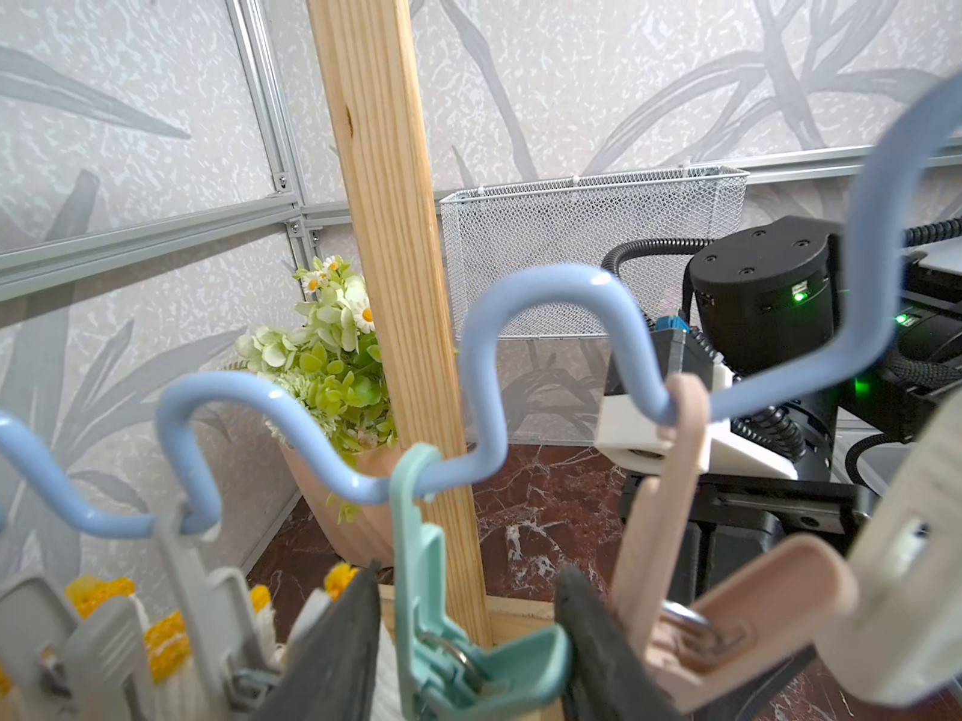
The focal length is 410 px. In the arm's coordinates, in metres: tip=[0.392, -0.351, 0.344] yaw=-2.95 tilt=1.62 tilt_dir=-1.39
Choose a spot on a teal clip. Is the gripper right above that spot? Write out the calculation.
Teal clip: at (421, 562)
Going straight down, the gripper lands at: (466, 587)
Offset right in the image ≈ -0.008 m
Offset up in the image ≈ -0.004 m
Image right, in the arm's axes = (cos(yaw), sin(yaw)) = (cos(-2.95), sin(-2.95)) = (-0.982, -0.190)
Image up, in the arm's axes = (-sin(yaw), cos(yaw)) = (0.190, -0.982)
Move = offset right * image right + offset up * image up = -0.008 * (-0.982, -0.190) + (-0.004) * (0.190, -0.982) = (0.007, 0.005) m
Goal = tip + move = (0.392, -0.351) + (0.007, 0.005) = (0.399, -0.346) m
Length of the move = sqrt(0.007^2 + 0.005^2) = 0.009 m
Lined up (within 0.02 m)? 0.009 < 0.02, so yes
